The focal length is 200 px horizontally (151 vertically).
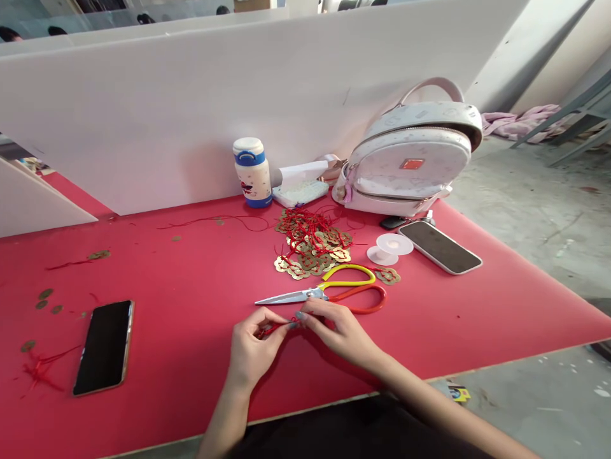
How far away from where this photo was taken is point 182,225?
0.484 m

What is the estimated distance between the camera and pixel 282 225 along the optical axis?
1.646ft

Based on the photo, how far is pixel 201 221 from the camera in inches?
19.61

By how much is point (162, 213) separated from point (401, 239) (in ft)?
1.960

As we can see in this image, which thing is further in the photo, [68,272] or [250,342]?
[68,272]

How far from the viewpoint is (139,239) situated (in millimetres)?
446

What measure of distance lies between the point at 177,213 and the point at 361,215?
19.77 inches

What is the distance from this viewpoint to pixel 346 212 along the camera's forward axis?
553mm

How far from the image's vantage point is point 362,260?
0.454 meters

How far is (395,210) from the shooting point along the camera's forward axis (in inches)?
19.47

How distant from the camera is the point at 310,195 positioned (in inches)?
21.14

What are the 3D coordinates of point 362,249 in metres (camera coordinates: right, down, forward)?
(0.119, 0.057, 0.472)

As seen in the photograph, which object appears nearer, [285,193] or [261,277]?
[261,277]

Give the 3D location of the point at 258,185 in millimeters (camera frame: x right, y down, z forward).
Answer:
(-109, -138, 457)

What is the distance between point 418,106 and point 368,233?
0.315 meters

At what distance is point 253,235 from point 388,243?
0.936ft

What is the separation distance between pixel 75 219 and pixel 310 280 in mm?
663

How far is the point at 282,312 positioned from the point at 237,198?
0.412 m

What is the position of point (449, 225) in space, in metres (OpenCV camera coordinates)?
(0.316, -0.012, 0.531)

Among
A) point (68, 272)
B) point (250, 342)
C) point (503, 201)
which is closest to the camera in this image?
point (250, 342)

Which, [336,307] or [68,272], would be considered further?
[68,272]

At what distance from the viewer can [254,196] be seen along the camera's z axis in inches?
19.20

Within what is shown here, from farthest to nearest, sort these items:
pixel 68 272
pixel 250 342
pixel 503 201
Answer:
pixel 503 201 → pixel 68 272 → pixel 250 342
